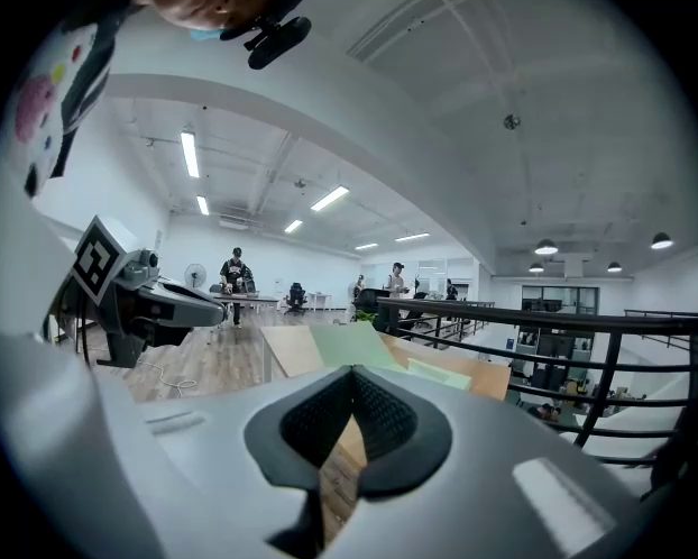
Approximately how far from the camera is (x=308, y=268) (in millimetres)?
6721

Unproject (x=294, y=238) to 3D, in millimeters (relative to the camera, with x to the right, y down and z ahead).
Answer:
(-2106, -1586, 6296)

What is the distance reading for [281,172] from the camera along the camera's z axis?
3.27 meters

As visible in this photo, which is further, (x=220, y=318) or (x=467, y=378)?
(x=467, y=378)

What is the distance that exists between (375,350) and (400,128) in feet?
6.99

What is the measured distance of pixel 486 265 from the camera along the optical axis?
4.49m

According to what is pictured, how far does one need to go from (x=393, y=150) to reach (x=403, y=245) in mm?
5015

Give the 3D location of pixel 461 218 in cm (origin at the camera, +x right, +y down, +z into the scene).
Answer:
(196.4, -107.3, 253.6)

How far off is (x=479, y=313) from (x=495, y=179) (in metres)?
3.54

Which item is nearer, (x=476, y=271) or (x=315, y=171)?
(x=315, y=171)

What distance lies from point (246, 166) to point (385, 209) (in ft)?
12.81

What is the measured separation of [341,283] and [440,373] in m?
6.77

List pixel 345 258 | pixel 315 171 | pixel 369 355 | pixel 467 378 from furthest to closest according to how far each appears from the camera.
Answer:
pixel 345 258 > pixel 315 171 > pixel 369 355 > pixel 467 378

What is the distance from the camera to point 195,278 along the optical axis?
4544mm

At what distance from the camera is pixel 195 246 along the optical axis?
15.237 feet

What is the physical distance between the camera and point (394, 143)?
1.40 metres

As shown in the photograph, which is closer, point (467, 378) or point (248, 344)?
point (467, 378)

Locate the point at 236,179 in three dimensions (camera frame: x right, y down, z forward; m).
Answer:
(-2.836, -2.525, 3.442)

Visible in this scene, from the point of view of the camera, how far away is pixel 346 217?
18.612 feet

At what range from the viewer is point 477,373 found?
0.57m

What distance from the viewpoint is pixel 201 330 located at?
2.70m

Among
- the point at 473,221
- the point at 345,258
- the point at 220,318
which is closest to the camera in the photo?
the point at 220,318

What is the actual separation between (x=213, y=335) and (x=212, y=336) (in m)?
0.10
